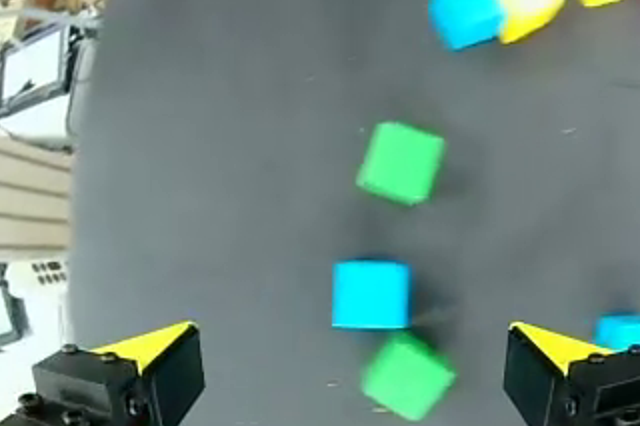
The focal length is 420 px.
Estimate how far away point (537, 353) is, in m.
0.087
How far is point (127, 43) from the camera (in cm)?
23.8
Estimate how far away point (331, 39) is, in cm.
23.3
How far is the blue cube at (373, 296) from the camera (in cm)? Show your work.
Physical size ≈ 3.4 cm
Opposite edges: (333, 296), (411, 296)
Size in the image = 411 - 333 = 78 px
Depth = focal length · physical size / size in the image = 420 · 3.4 / 78 = 18.3 cm
